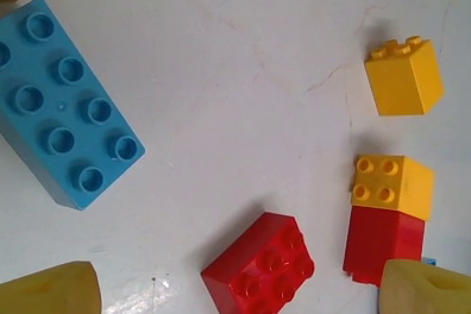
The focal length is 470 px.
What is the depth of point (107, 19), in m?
0.182
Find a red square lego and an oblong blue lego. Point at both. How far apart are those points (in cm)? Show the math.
Red square lego: pixel (258, 272), depth ~ 20.4 cm
Oblong blue lego: pixel (52, 102), depth ~ 14.7 cm
Difference across the image ~ 10.0 cm
Depth difference = 20.4 - 14.7 = 5.7 cm
Total distance = sqrt(difference across the image**2 + depth difference**2) = sqrt(10.0**2 + 5.7**2) = 11.5 cm
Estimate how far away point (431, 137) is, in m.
0.356
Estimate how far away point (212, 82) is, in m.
0.216
